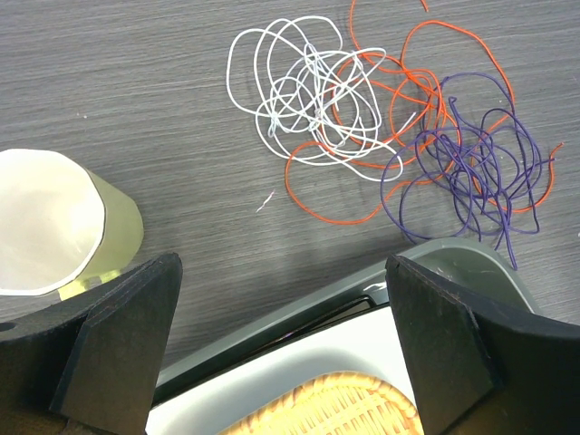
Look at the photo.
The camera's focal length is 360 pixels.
Prompt: Which is further off, the surface at (362, 375) or the surface at (444, 219)?
Response: The surface at (444, 219)

Prompt: From where this photo was taken, how far away is the surface at (28, 241) in cm?
Response: 24.0 cm

Prompt: Estimate how far from the lens the surface at (352, 43) is. (in cm)
Response: 34.3 cm

Prompt: If I'm looking through this camera, how far away is the surface at (211, 107) in cm?
Response: 32.3 cm

Prompt: When you look at this photo, can you tell me which of the two, the surface at (341, 218) or the surface at (332, 339), is positioned farther away from the camera that took it?
Response: The surface at (341, 218)

Prompt: need distance the surface at (28, 241) to the surface at (332, 339)
(in cm)
Response: 22.8 cm

Prompt: From the surface at (211, 107), how far is the surface at (352, 43) in cm?
Response: 15.0 cm

